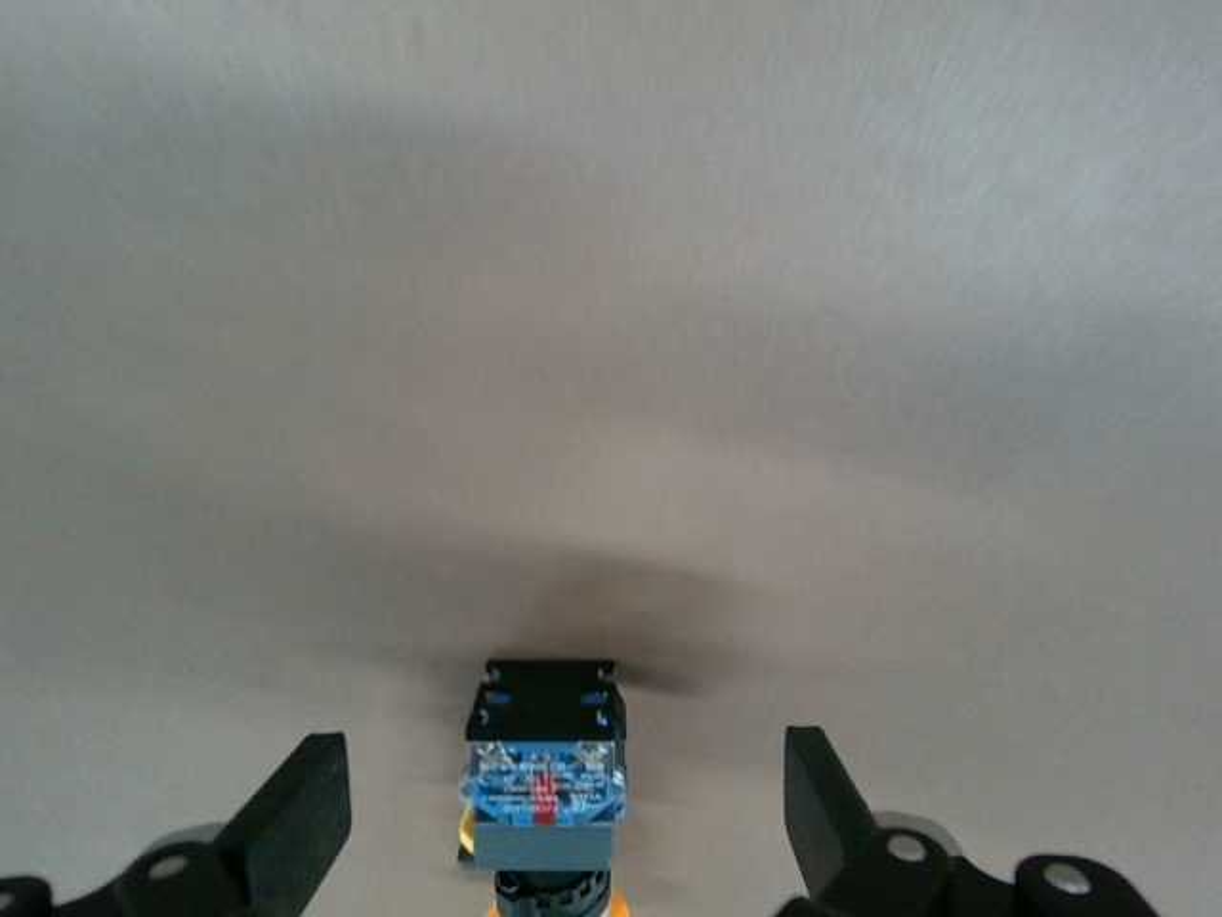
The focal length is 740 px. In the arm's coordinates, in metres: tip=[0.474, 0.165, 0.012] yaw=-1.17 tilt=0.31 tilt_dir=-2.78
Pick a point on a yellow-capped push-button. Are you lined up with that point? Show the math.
Yellow-capped push-button: pixel (543, 774)
Where the gripper would land: (570, 746)
Error right in the image: about -0.006 m
Error up in the image: about -0.003 m
Image right, in the arm's axes = (cos(yaw), sin(yaw)) = (cos(-1.17), sin(-1.17)) = (0.390, -0.921)
Image up, in the arm's axes = (-sin(yaw), cos(yaw)) = (0.921, 0.390)
Move = error right * image right + error up * image up = -0.006 * (0.390, -0.921) + (-0.003) * (0.921, 0.390) = (-0.005, 0.004) m
Target = tip + move = (0.474, 0.165) + (-0.005, 0.004) = (0.469, 0.169) m
Length of the move = sqrt((-0.005)^2 + 0.004^2) = 0.006 m
Lined up (within 0.02 m)? 0.006 < 0.02, so yes
